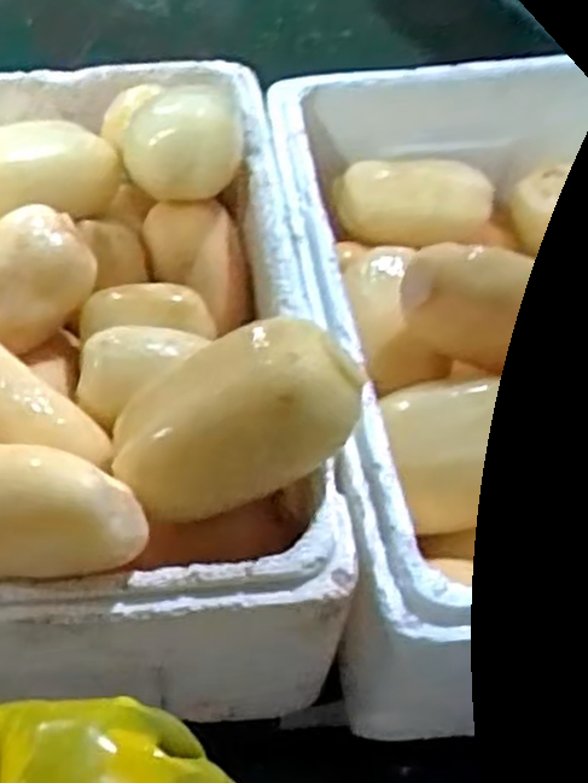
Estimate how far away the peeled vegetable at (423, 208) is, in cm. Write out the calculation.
Endpoints: (331, 203), (493, 203)
True size: about 12.9 cm
Size in the image = 493 - 331 = 162 px
Focal length: about 870 px
Depth = focal length * true size / size in the image = 870 * 12.9 / 162 = 69.3 cm
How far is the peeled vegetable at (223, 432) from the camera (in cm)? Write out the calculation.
Endpoints: (117, 478), (354, 360)
True size: about 12.9 cm
Size in the image = sqrt((354 - 117)^2 + (478 - 360)^2) = 265 px
Depth = focal length * true size / size in the image = 870 * 12.9 / 265 = 42.4 cm
